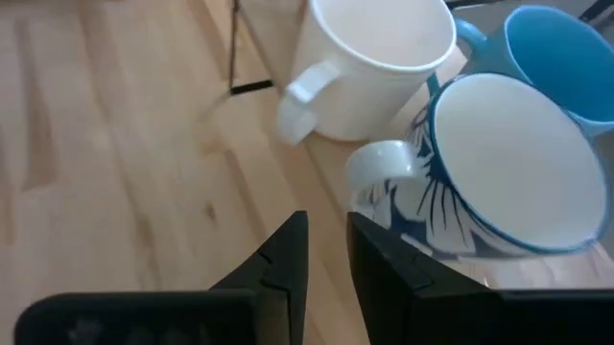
Question: If the wrist camera were aimed at the white mug seen at (x=371, y=66), which way should it pan to aim at the light blue mug seen at (x=544, y=49), right or left?
(A) right (B) left
Answer: A

Question: Suppose you stand behind the camera facing the same way. Which shoulder, right or left, is the light blue mug seen at (x=544, y=49) farther from?
(A) left (B) right
Answer: A

